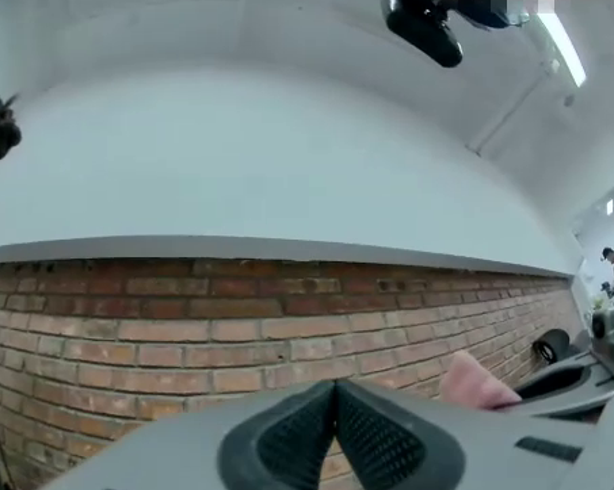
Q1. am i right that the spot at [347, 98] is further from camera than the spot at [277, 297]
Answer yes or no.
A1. Yes

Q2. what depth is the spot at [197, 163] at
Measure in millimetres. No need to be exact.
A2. Close to 534 mm.

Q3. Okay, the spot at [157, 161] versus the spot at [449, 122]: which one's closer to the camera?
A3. Should be the spot at [157, 161].

